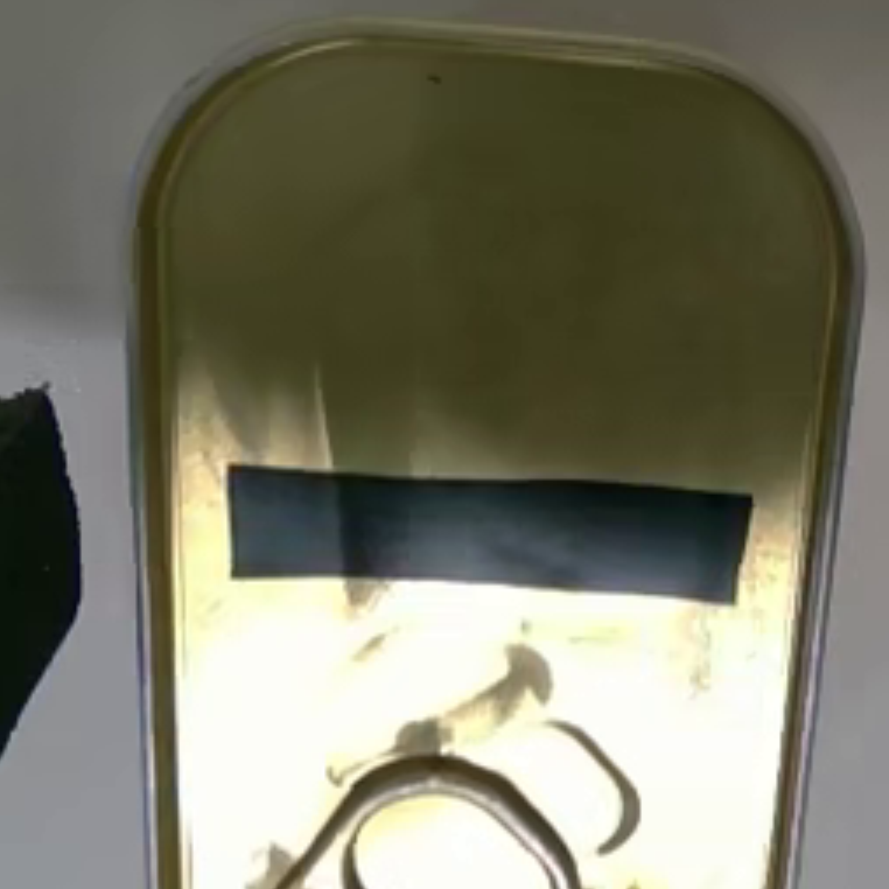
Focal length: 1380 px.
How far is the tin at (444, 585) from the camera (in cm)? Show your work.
Physical size ≈ 5.8 cm
Endpoints: (139, 565), (823, 610)
Size in pixels = √((823 - 139)² + (610 - 565)²) = 685 px
Distance from the camera = focal length · physical size / size in pixels = 1380 · 5.8 / 685 = 11.7 cm
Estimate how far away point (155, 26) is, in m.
0.147
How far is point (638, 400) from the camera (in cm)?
11.2
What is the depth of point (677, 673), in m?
0.118
